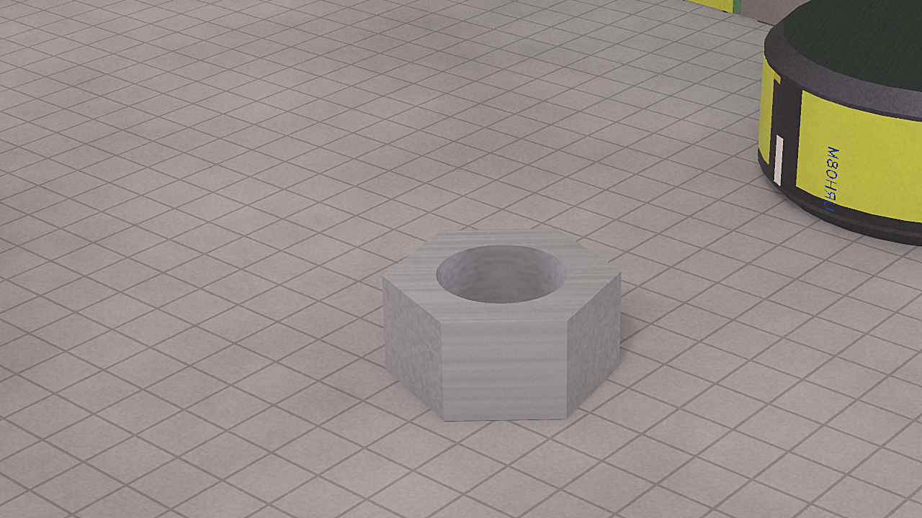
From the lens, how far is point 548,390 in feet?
1.093

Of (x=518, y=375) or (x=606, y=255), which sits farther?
(x=606, y=255)

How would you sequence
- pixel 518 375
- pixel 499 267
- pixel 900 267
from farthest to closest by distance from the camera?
pixel 900 267 → pixel 499 267 → pixel 518 375

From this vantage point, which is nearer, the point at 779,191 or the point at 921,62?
the point at 921,62

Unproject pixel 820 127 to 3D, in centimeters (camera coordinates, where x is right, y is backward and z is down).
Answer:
(7.7, -39.7, -2.8)

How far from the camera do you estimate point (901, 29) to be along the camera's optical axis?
0.418 metres

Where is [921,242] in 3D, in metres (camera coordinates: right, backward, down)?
(0.098, -0.395, -0.004)

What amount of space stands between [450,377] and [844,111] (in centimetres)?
11.4

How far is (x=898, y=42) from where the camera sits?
411mm

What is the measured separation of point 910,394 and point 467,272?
86mm

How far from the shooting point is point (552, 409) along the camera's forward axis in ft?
1.099

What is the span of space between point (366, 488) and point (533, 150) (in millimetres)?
152

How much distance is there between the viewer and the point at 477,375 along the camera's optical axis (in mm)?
332

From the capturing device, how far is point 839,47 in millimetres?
409

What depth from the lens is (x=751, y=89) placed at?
48.4cm

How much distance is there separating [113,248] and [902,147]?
17.0 cm

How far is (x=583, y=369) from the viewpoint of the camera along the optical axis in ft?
1.110
